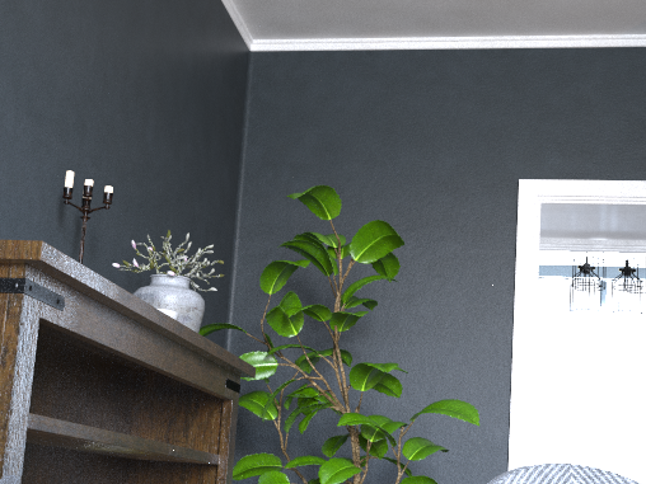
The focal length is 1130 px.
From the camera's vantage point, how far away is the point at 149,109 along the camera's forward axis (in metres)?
4.25

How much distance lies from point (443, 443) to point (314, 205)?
4.71ft

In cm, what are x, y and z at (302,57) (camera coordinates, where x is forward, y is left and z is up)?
(574, 11, 93)

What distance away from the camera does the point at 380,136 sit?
5.57 m

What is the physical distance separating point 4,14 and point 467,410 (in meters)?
2.01

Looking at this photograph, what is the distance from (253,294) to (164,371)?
7.71ft

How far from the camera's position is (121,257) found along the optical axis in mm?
3983

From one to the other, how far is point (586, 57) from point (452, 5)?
0.73 meters

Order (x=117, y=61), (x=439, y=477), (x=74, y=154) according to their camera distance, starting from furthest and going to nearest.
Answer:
(x=439, y=477)
(x=117, y=61)
(x=74, y=154)

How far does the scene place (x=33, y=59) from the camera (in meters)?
3.24

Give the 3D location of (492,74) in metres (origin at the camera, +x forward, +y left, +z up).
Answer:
(5.55, -0.82, 0.81)

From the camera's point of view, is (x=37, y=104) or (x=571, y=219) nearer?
(x=37, y=104)

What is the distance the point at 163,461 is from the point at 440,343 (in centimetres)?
177

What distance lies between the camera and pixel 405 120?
5.57 metres

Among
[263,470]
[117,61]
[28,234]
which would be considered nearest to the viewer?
[28,234]

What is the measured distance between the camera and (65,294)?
2.42 m

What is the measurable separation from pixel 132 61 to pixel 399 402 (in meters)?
2.10

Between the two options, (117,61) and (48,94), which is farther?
(117,61)

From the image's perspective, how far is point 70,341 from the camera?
3363mm

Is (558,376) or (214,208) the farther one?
(558,376)

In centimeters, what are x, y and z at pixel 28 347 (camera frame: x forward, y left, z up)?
(224, 59, -21)

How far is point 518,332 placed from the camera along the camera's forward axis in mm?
5197

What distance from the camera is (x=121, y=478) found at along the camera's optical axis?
3.89 metres
